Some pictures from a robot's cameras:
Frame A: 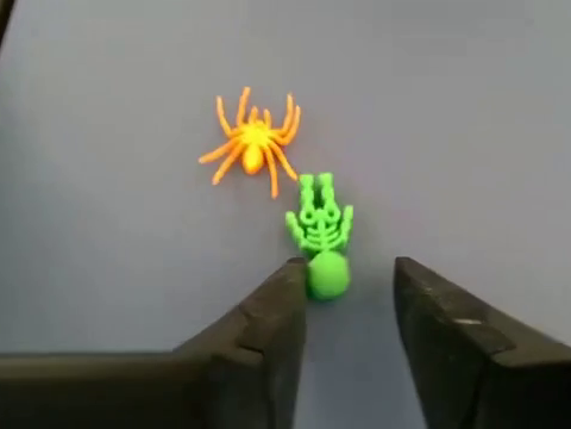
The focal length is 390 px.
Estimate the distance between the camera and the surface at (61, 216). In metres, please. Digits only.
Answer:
0.121
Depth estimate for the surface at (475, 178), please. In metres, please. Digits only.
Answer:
0.123
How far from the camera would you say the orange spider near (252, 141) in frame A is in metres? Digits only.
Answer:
0.121
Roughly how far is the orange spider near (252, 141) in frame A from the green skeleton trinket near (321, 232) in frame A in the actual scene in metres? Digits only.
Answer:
0.037
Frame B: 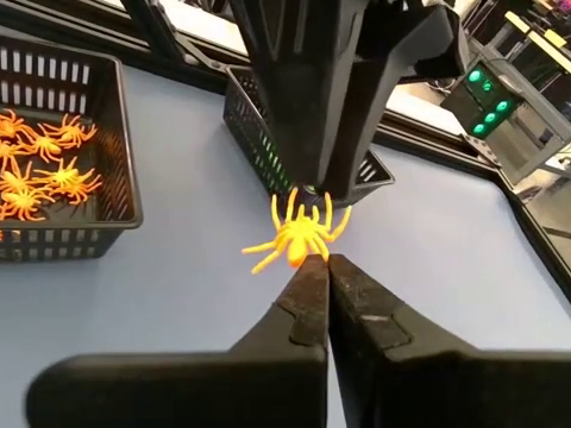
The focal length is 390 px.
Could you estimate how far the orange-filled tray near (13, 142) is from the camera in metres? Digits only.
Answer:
0.250
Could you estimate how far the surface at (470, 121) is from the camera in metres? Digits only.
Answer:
3.132
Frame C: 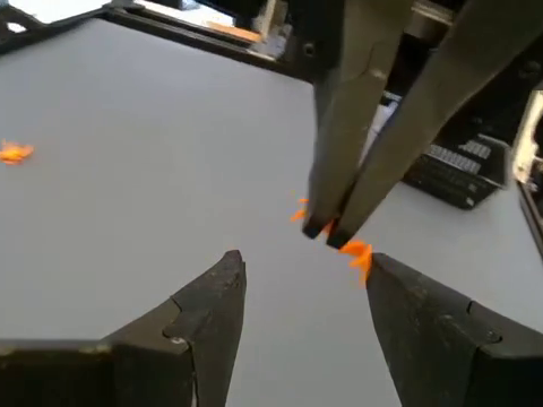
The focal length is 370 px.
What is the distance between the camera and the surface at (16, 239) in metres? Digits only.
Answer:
0.282
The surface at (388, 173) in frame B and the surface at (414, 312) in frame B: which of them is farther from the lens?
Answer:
surface at (388, 173) in frame B
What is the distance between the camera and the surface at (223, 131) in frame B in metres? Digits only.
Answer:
0.374
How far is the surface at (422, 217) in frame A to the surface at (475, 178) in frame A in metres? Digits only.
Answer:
0.023
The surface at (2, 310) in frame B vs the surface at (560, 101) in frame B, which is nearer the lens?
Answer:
surface at (2, 310) in frame B
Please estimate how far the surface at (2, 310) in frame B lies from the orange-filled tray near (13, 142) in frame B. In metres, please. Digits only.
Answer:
0.114
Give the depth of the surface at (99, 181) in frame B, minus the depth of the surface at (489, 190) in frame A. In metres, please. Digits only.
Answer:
0.138
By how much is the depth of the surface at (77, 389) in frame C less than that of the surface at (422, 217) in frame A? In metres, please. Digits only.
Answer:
0.085
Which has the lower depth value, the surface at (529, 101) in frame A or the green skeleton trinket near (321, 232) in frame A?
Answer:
green skeleton trinket near (321, 232) in frame A
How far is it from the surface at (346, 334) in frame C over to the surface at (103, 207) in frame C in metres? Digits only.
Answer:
0.235
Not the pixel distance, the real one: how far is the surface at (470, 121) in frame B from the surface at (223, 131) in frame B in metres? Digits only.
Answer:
3.242
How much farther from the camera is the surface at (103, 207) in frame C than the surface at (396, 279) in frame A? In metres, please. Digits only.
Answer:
0.220
